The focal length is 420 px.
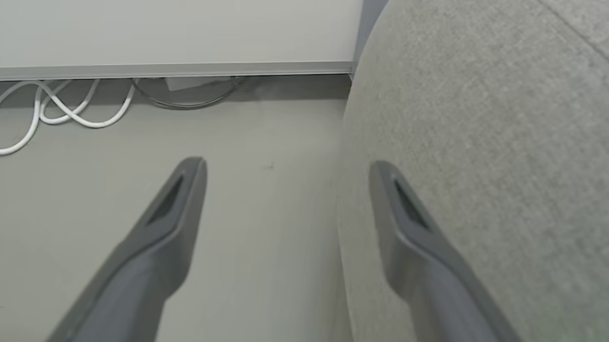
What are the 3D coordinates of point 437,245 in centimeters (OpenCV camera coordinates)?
(2.5, 1.4, 8.0)

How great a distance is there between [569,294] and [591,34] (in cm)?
7.9

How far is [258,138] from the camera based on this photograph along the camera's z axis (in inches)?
22.45

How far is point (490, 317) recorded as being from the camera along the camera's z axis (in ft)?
0.221

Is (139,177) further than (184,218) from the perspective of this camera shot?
Yes

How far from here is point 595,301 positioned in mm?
95

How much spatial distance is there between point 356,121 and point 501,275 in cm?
17.2

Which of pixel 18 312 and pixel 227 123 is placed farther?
pixel 227 123

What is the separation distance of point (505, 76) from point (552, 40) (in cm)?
1.8

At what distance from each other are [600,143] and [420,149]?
0.074 meters

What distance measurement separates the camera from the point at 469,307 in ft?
0.223

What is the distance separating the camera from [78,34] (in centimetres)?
48.7

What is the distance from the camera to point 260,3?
493 mm

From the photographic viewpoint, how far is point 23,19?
0.464 m

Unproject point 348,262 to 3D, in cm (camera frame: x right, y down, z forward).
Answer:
(2.9, 6.2, 28.4)

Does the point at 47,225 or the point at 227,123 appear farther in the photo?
the point at 227,123

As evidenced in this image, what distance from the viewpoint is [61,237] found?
0.441 m

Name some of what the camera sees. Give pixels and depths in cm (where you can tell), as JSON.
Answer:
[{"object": "white cable", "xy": [40, 110]}, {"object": "seat", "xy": [598, 145], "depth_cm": 10.6}]
